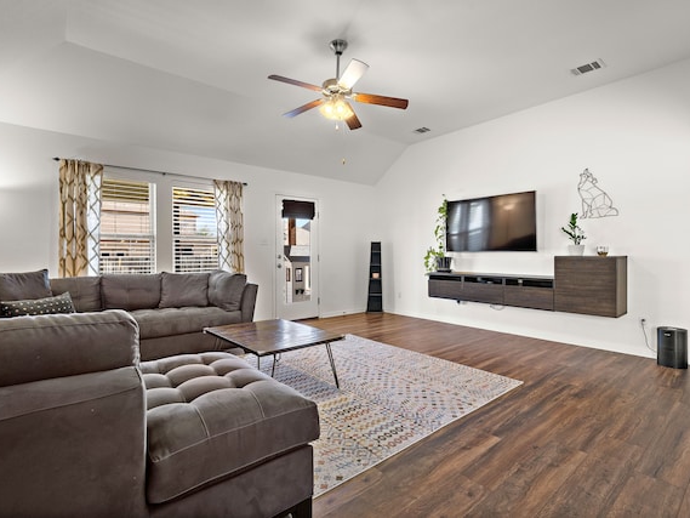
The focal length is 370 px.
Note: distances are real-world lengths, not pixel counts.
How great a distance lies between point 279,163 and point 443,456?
484cm

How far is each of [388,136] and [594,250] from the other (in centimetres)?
337

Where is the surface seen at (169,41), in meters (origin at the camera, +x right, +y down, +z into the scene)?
(-1.52, -1.88, 3.25)

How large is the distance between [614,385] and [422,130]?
4154mm

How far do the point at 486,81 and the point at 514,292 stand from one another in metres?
2.49

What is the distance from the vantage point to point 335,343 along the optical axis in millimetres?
4390

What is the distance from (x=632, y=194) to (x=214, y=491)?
4.72 m

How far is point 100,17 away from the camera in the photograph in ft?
9.62

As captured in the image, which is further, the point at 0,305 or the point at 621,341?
the point at 621,341

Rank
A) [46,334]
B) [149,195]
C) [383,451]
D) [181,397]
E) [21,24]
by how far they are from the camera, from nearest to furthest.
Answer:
[46,334] → [181,397] → [383,451] → [21,24] → [149,195]

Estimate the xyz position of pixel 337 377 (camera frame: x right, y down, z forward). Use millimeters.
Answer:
(-61, 1029, 3219)

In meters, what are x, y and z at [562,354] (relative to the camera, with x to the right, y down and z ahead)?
(2.36, 1.04, 3.98)

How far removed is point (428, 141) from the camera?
615 cm

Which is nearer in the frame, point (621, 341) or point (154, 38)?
point (154, 38)

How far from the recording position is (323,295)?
6522 mm

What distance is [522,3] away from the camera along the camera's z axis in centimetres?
277

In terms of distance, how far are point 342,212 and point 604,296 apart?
423cm

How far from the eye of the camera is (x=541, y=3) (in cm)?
277

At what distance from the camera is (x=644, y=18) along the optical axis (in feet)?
9.76

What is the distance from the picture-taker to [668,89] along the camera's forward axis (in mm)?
3748

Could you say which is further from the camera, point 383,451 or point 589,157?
point 589,157

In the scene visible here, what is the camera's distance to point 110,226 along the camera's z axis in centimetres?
465

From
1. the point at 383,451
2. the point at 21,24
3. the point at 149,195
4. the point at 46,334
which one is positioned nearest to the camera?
the point at 46,334
